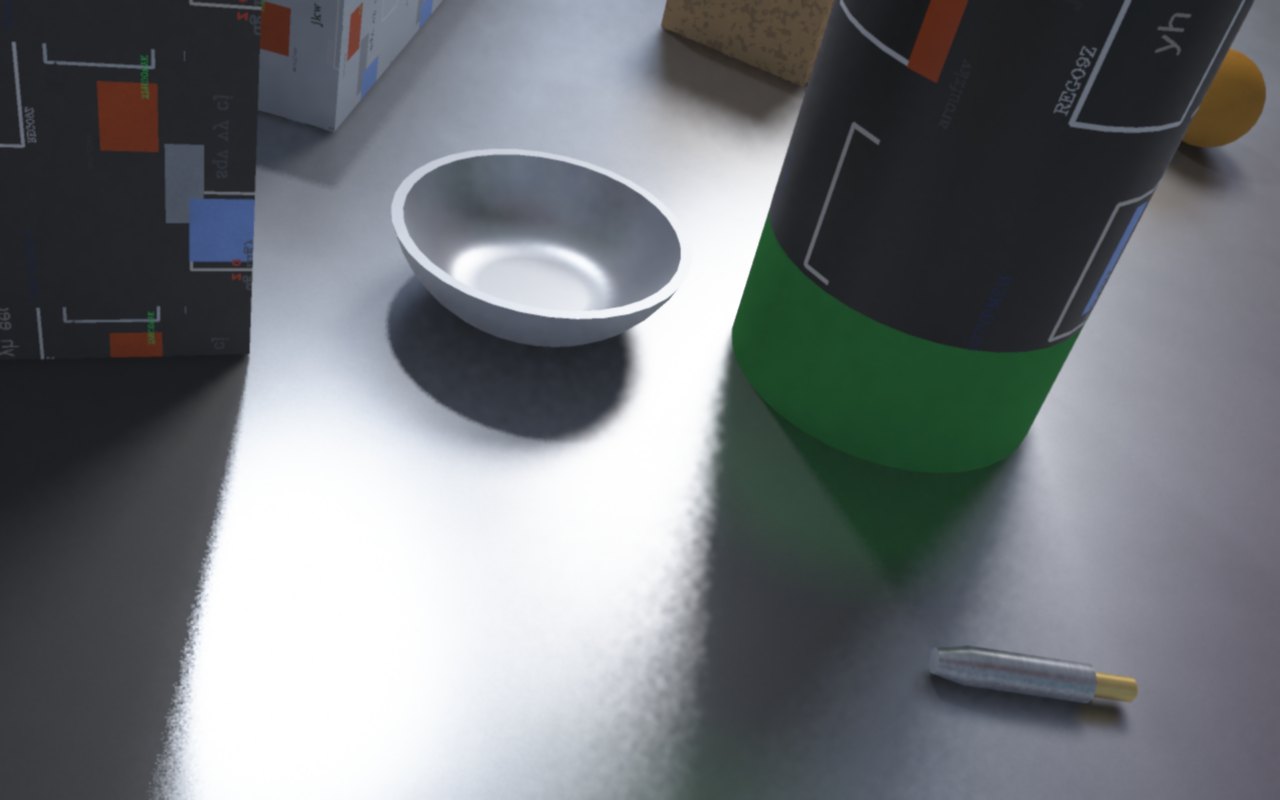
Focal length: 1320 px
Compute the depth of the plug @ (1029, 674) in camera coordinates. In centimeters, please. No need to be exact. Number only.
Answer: 28
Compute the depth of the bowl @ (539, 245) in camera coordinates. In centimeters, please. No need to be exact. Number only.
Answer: 38
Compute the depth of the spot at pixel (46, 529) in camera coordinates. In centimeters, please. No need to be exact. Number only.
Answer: 27
